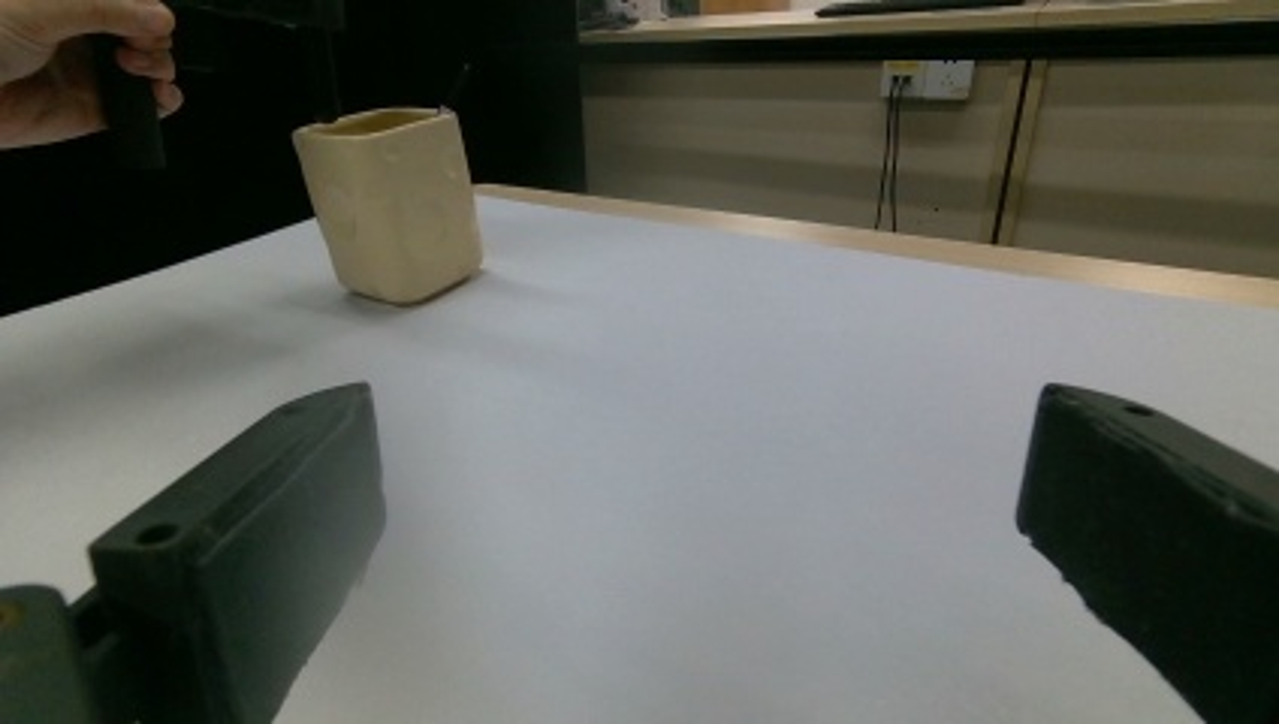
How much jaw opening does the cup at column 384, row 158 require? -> 9.6 centimetres
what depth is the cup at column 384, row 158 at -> 37.5 centimetres
